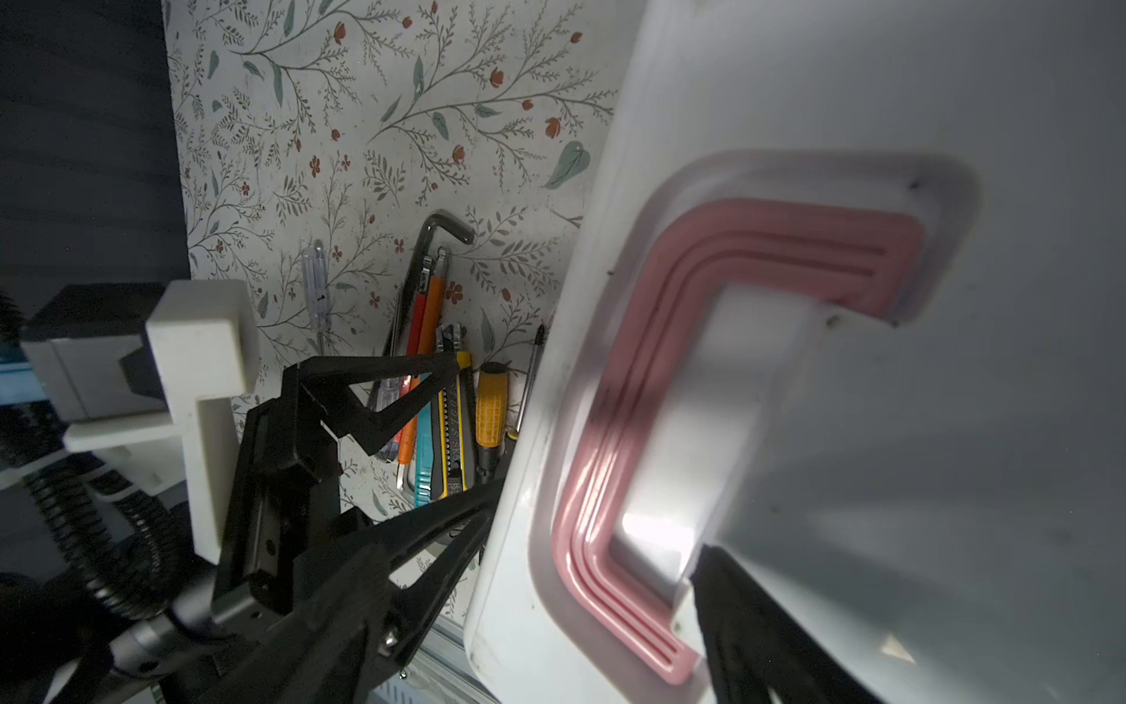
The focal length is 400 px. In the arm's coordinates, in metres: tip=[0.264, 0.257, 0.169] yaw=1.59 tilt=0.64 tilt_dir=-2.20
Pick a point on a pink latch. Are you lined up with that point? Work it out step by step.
Pink latch: at (838, 255)
Where the gripper would land if lowered straight down: (585, 516)
Error right in the picture ≈ 0.056 m
Error up in the picture ≈ 0.069 m
Picture right, in the arm's axes = (cos(yaw), sin(yaw)) = (cos(1.59), sin(1.59)) = (-0.019, 1.000)
Picture up, in the arm's axes = (-sin(yaw), cos(yaw)) = (-1.000, -0.019)
Move = error right · picture right + error up · picture up = 0.056 · (-0.019, 1.000) + 0.069 · (-1.000, -0.019) = (-0.070, 0.055) m
Target = tip + move = (0.264, 0.257) + (-0.070, 0.055) = (0.194, 0.312) m
Length of the move = √((-0.070)² + 0.055²) = 0.089 m
Lined up (within 0.02 m)? 0.089 ≥ 0.02, so no
